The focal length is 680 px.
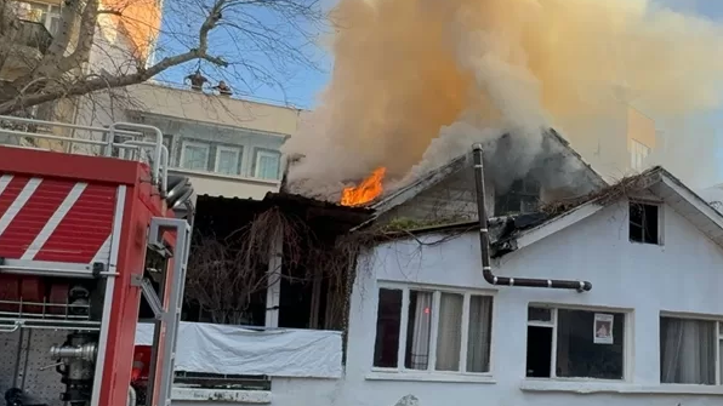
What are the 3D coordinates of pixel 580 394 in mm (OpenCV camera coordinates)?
(3508, 3077, 10250)

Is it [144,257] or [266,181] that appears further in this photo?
[266,181]

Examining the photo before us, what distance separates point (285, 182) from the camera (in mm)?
17557

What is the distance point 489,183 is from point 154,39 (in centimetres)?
706

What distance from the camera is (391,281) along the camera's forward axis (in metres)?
10.3

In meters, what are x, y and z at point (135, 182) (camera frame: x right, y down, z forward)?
(-1.29, -0.11, 4.32)

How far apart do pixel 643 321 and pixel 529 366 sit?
2182mm

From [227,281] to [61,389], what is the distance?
5545 millimetres

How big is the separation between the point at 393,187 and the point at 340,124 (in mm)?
3567

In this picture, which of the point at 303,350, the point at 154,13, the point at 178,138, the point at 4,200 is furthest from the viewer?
the point at 178,138

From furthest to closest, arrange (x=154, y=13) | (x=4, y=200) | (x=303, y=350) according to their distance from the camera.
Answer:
1. (x=154, y=13)
2. (x=303, y=350)
3. (x=4, y=200)

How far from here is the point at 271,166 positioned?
79.5ft

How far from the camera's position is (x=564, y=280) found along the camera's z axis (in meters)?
10.5

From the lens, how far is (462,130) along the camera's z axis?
1519 centimetres

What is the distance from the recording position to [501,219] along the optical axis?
10720 millimetres

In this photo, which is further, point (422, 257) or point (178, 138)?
point (178, 138)

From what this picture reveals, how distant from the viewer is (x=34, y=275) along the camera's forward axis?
13.8ft

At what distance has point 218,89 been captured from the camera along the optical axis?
1313 centimetres

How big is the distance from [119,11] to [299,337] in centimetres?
659

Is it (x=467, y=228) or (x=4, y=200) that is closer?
(x=4, y=200)

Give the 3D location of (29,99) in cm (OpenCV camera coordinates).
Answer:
(-459, -144, 1082)

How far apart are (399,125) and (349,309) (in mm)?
8181

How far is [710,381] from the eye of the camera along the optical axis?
10.9 m
